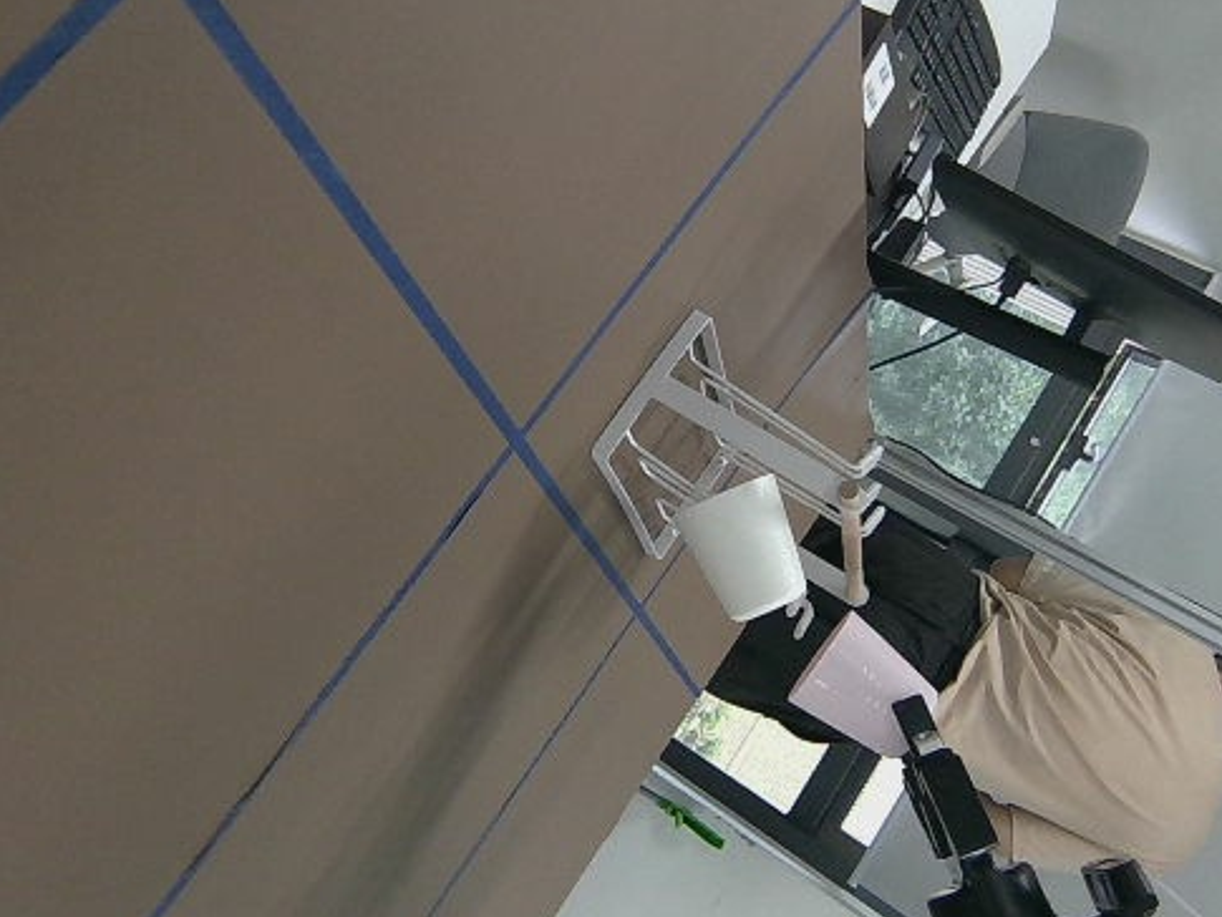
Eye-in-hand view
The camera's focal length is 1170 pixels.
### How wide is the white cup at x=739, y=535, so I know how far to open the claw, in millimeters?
64 mm

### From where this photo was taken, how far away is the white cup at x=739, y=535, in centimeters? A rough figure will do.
77 cm

